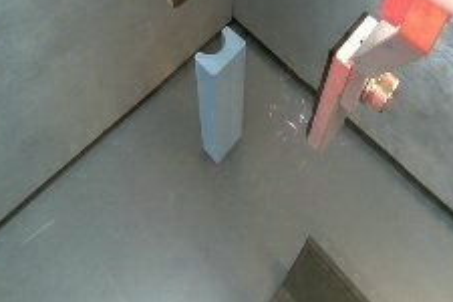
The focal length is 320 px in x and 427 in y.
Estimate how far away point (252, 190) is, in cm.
31.0
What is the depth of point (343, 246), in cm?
28.4
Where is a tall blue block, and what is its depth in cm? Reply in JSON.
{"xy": [220, 75], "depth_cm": 25.1}
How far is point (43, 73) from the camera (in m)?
0.301
